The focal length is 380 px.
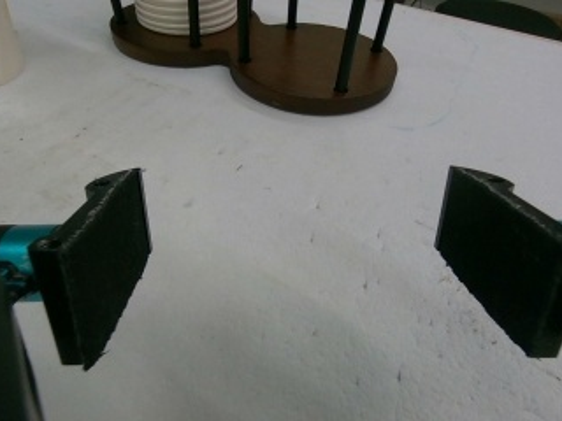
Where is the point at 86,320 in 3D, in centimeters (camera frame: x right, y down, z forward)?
(-3.7, 2.1, 7.0)

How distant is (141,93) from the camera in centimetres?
22.2

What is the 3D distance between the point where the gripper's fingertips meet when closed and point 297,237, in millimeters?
44

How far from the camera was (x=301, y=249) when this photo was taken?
152 mm

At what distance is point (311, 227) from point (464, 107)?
0.141 meters

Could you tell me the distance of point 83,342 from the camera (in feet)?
0.225

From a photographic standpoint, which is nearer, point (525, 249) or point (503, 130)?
point (525, 249)

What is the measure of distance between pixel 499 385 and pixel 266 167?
4.87 inches

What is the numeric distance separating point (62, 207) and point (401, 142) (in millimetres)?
168

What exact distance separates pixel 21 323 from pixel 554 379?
0.171 m

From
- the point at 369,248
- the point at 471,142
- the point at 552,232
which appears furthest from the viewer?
the point at 471,142

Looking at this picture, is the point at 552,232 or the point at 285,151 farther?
the point at 285,151

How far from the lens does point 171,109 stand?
0.213 metres

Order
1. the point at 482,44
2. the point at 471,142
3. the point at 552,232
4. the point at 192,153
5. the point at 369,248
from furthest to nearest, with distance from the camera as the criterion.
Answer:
1. the point at 482,44
2. the point at 471,142
3. the point at 192,153
4. the point at 369,248
5. the point at 552,232

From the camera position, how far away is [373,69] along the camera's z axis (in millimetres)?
237

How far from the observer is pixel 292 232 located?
15.8cm

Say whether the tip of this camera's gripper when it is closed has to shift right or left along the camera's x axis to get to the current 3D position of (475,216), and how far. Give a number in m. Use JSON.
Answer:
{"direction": "right", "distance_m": 0.043}

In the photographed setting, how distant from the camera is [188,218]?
0.519 ft

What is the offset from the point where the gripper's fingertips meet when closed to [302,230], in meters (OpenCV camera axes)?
(0.005, 0.002, 0.046)

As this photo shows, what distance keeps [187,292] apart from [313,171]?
0.280 ft

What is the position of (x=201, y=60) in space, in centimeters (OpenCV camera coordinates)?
(-5.2, -9.8, 24.5)

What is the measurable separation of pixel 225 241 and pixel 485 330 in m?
0.099

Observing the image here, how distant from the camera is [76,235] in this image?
6.8 cm

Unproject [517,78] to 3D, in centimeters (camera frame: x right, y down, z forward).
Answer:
(16.2, -9.1, 26.8)

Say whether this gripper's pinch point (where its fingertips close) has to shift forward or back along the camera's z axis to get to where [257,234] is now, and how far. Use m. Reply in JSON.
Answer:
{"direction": "forward", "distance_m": 0.043}

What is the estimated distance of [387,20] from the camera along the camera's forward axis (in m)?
0.241
